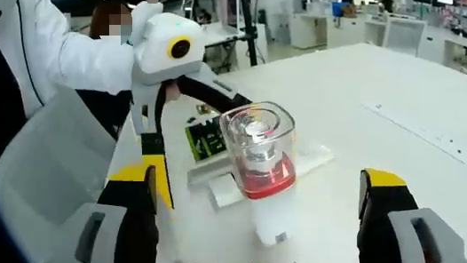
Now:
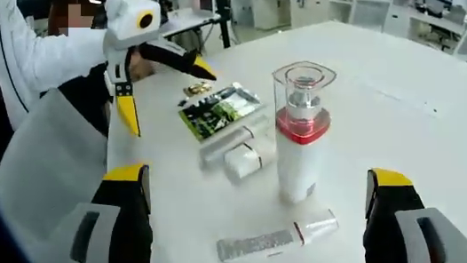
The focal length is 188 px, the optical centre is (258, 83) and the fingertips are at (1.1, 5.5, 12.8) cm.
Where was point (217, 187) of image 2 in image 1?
[199, 210]
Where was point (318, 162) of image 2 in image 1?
[285, 213]
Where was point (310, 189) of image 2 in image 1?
[280, 237]
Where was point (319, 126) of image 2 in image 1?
[281, 179]
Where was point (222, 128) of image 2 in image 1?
[220, 151]
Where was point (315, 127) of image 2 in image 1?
[276, 179]
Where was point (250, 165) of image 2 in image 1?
[233, 196]
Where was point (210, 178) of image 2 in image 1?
[195, 200]
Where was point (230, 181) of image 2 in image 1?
[212, 207]
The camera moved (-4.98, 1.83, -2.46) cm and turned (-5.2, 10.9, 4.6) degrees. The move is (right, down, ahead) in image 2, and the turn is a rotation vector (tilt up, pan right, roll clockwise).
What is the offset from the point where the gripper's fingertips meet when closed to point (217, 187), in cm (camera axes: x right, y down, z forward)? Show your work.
Match in image 1: (199, 210)
Lens distortion: too large to triangulate
Depth ~ 22.3 cm
Right of the camera ~ -5.5 cm
Down from the camera ~ 14.1 cm
Offset = (right, down, depth) - fingertips = (-5.5, 14.1, 22.3) - (1.1, 5.5, 12.8) = (-6.6, 8.6, 9.5) cm
Between the fingers? no
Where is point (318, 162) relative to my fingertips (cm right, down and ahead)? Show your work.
Match in image 1: (285, 213)
Lens distortion: significant, but it mostly cancels in the depth
Without the rotation = (285, 213) rotated by (5.2, -10.9, -4.6) degrees = (258, 187)
Parallax in x = 258 - 318 = -60 px
Pixels from centre = 258 - 258 = 0 px
Depth = (focal length * move right - pixels from centre * move ahead) / parallax = (188 * (-4.98) - 0 * (-2.46)) / (-60) = (-936.24 - 0) / (-60) = -936.24 / (-60) = 15.6 cm
Right of the camera ~ 5.5 cm
Down from the camera ~ 7.3 cm
Offset = (right, down, depth) - fingertips = (5.5, 7.3, 15.6) - (1.1, 5.5, 12.8) = (4.4, 1.8, 2.8) cm
Between the fingers? no
